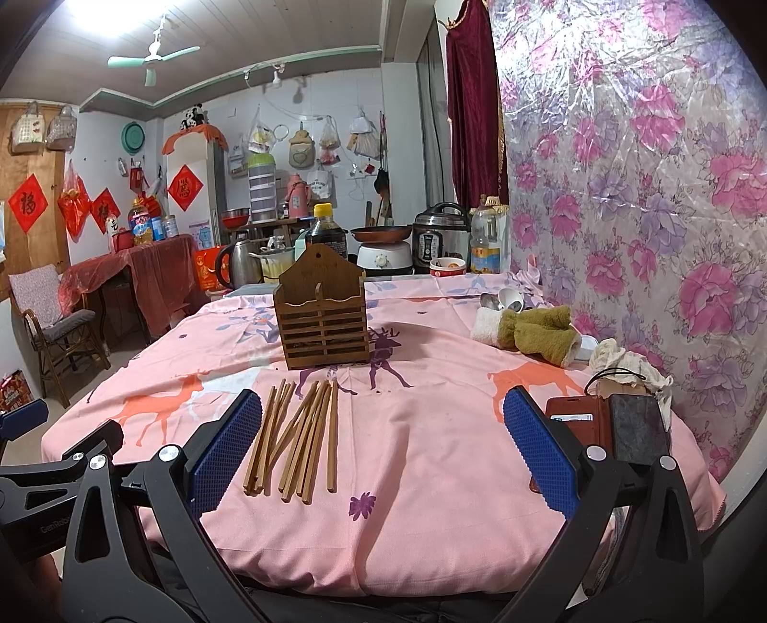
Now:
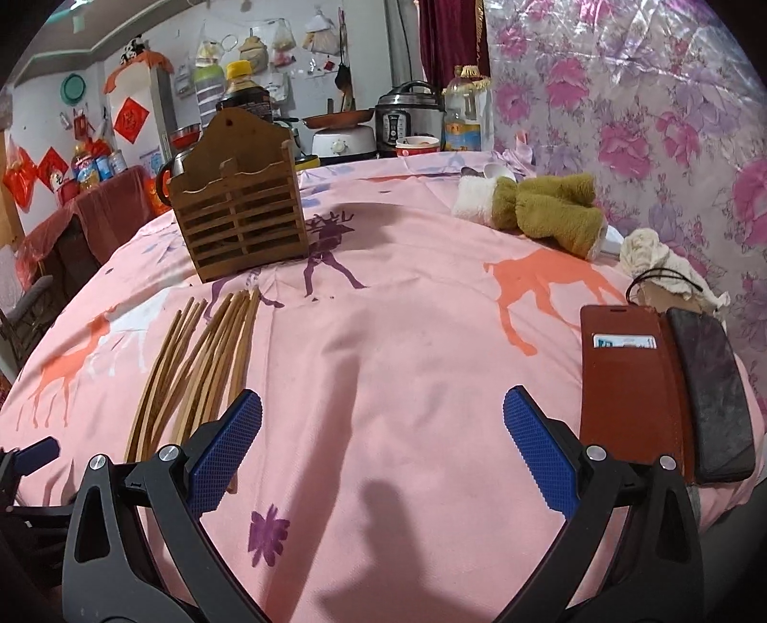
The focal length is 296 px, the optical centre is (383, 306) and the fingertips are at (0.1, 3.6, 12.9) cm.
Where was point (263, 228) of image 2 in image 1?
[340, 339]
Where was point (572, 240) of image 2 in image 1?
[550, 354]
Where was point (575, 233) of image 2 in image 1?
[552, 349]
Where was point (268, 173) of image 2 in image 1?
[349, 302]
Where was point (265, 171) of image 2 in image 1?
[347, 301]
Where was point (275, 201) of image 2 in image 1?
[351, 322]
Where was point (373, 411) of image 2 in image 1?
[418, 452]
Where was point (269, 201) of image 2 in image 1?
[347, 321]
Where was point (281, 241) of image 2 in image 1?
[352, 349]
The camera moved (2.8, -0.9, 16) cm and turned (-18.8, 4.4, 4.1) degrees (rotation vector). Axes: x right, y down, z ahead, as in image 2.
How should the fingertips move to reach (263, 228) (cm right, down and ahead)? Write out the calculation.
Same point in image 1: (340, 339)
Lens distortion: too large to triangulate
Depth ≈ 30.6 cm
Right of the camera ≈ -13.6 cm
Down from the camera ≈ -8.8 cm
Offset = (right, down, depth) − fingertips = (-13.6, -8.8, 30.6) − (0.1, 3.6, 12.9) = (-13.7, -12.4, 17.7) cm
Would closing now pinch that exact spot? no
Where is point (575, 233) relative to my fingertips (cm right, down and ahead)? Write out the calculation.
Same point in image 1: (552, 349)
Lens distortion: too large to triangulate
Depth ≈ 25.7 cm
Right of the camera ≈ 20.3 cm
Down from the camera ≈ -7.8 cm
Offset = (right, down, depth) − fingertips = (20.3, -7.8, 25.7) − (0.1, 3.6, 12.9) = (20.2, -11.4, 12.8) cm
Would closing now pinch that exact spot? no
